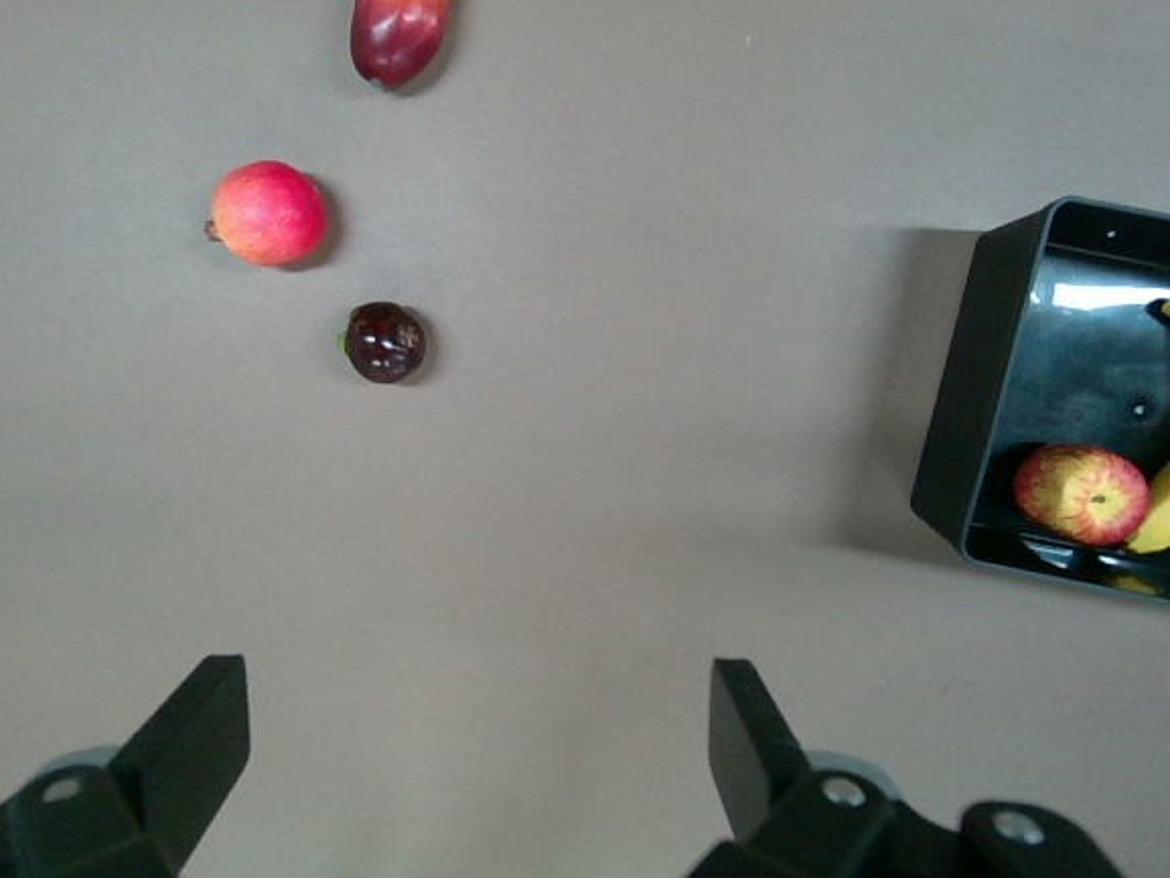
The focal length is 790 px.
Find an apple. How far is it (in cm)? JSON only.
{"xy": [1083, 491], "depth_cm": 53.6}
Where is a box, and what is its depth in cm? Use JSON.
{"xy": [978, 396], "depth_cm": 53.2}
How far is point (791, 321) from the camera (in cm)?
60.0
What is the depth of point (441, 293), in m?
0.613
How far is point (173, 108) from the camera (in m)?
0.610
